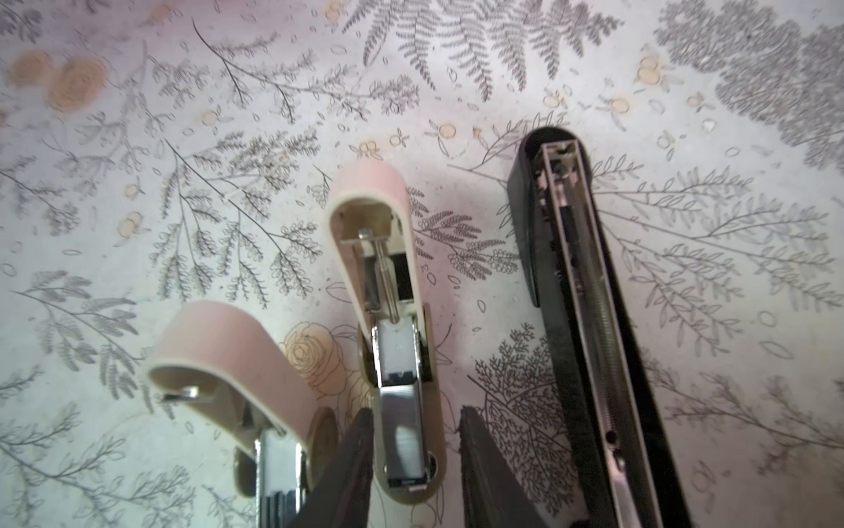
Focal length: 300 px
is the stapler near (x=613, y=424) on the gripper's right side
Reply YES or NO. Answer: YES
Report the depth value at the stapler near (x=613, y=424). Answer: 94 millimetres or so.
